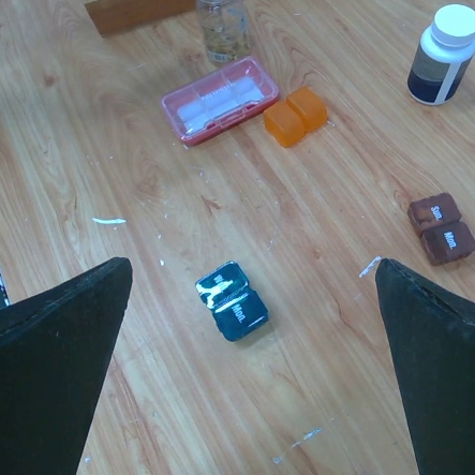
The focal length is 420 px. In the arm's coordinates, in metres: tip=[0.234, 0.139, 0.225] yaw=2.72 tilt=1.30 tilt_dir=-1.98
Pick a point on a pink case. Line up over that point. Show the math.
Pink case: pixel (234, 93)
Where the gripper would land: (274, 349)
Error right in the picture ≈ -0.040 m
Error up in the picture ≈ 0.261 m
Picture right, in the arm's axes = (cos(yaw), sin(yaw)) = (cos(2.72), sin(2.72)) = (-0.912, 0.409)
Picture up, in the arm's axes = (-sin(yaw), cos(yaw)) = (-0.409, -0.912)
Move = error right × picture right + error up × picture up = -0.040 × (-0.912, 0.409) + 0.261 × (-0.409, -0.912) = (-0.070, -0.254) m
New position = tip + move = (0.234, 0.139) + (-0.070, -0.254) = (0.164, -0.115) m
Length of the move = √((-0.070)² + (-0.254)²) = 0.263 m
Lined up before moving (within 0.02 m)? 0.263 ≥ 0.02, so no
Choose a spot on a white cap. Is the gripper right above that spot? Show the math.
White cap: pixel (456, 25)
Where the gripper would land: (274, 349)
Error right in the picture ≈ 0.163 m
Error up in the picture ≈ 0.256 m
Picture right, in the arm's axes = (cos(yaw), sin(yaw)) = (cos(2.72), sin(2.72)) = (-0.912, 0.409)
Picture up, in the arm's axes = (-sin(yaw), cos(yaw)) = (-0.409, -0.912)
Move = error right × picture right + error up × picture up = 0.163 × (-0.912, 0.409) + 0.256 × (-0.409, -0.912) = (-0.253, -0.167) m
New position = tip + move = (0.234, 0.139) + (-0.253, -0.167) = (-0.019, -0.028) m
Length of the move = √((-0.253)² + (-0.167)²) = 0.303 m
Lined up (within 0.02 m)? 0.303 ≥ 0.02, so no
